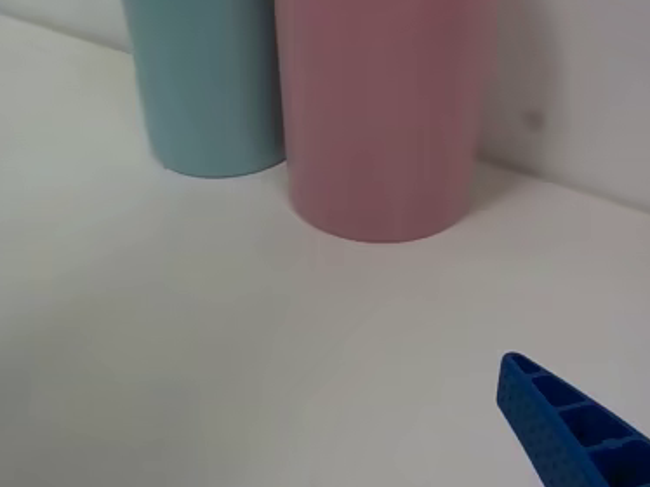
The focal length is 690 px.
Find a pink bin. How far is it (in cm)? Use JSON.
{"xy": [386, 37], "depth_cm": 43.2}
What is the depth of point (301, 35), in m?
0.467
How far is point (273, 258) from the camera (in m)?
0.521
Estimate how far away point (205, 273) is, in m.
0.511
